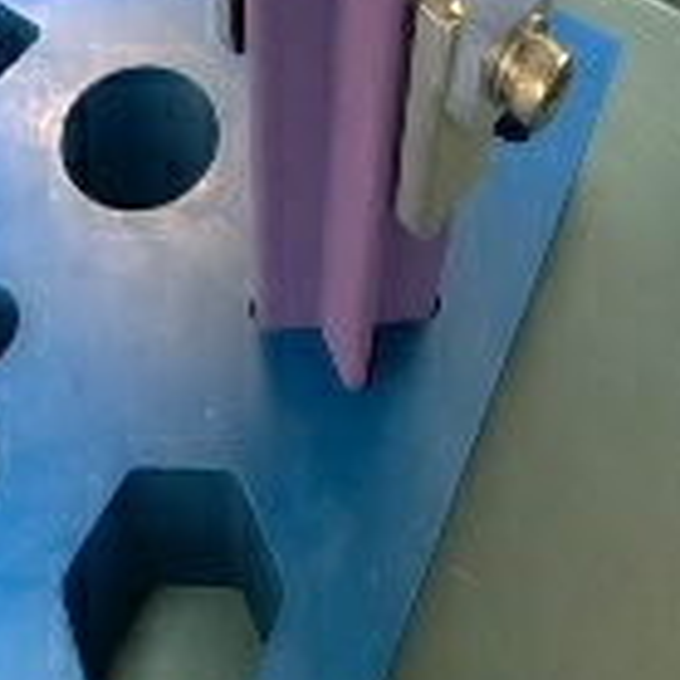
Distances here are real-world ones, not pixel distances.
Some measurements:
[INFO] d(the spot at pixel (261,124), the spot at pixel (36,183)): 8 cm
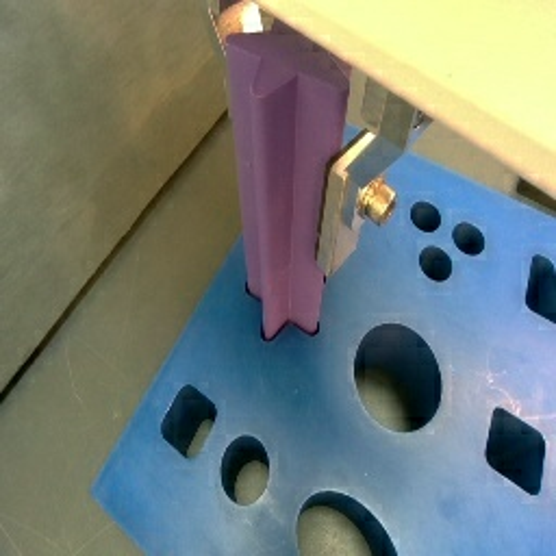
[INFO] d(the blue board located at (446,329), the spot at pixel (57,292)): 25 cm
